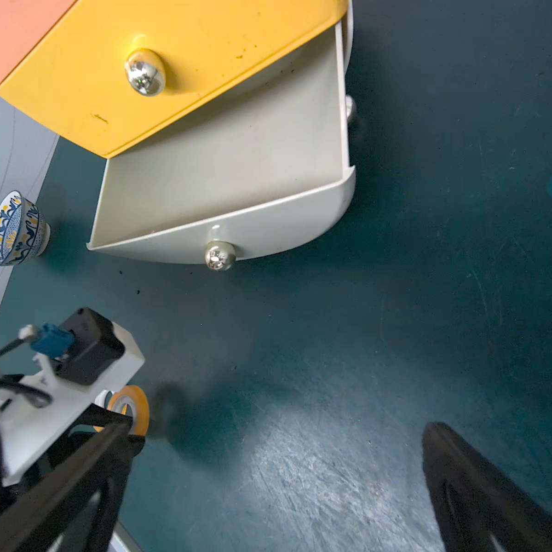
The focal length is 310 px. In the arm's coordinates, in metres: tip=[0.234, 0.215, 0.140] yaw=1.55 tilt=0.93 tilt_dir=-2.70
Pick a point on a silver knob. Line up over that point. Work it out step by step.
Silver knob: pixel (144, 67)
Spot straight below the gripper: (377, 419)
Offset right in the image ≈ -0.079 m
Offset up in the image ≈ 0.179 m
Image right, in the arm's axes = (cos(yaw), sin(yaw)) = (cos(1.55), sin(1.55)) = (0.021, 1.000)
Image up, in the arm's axes = (-sin(yaw), cos(yaw)) = (-1.000, 0.021)
Move = offset right * image right + offset up * image up = -0.079 * (0.021, 1.000) + 0.179 * (-1.000, 0.021) = (-0.181, -0.075) m
New position = tip + move = (0.234, 0.215) + (-0.181, -0.075) = (0.053, 0.140) m
Distance to move = sqrt((-0.181)^2 + (-0.075)^2) = 0.196 m
Lined up to begin with (within 0.02 m)? 0.196 >= 0.02, so no
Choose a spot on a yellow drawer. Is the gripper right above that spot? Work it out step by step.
Yellow drawer: pixel (214, 41)
Spot straight below the gripper: (377, 419)
Offset right in the image ≈ -0.041 m
Offset up in the image ≈ 0.191 m
Image right, in the arm's axes = (cos(yaw), sin(yaw)) = (cos(1.55), sin(1.55)) = (0.021, 1.000)
Image up, in the arm's axes = (-sin(yaw), cos(yaw)) = (-1.000, 0.021)
Move = offset right * image right + offset up * image up = -0.041 * (0.021, 1.000) + 0.191 * (-1.000, 0.021) = (-0.192, -0.037) m
New position = tip + move = (0.234, 0.215) + (-0.192, -0.037) = (0.042, 0.178) m
Distance to move = sqrt((-0.192)^2 + (-0.037)^2) = 0.196 m
Lined up (within 0.02 m)? 0.196 >= 0.02, so no
